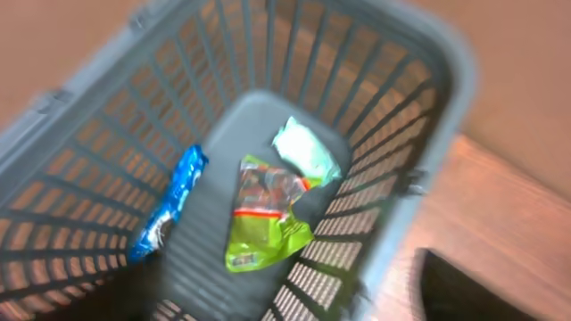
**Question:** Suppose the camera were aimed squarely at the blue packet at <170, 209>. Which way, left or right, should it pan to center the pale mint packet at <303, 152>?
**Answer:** right

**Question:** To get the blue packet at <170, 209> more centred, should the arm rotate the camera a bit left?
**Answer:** yes

